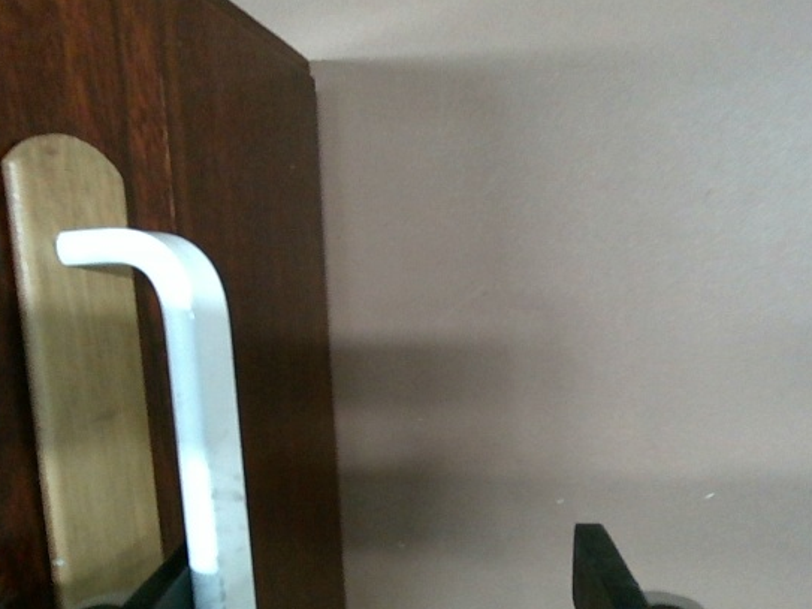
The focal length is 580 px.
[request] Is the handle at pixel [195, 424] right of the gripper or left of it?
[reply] left
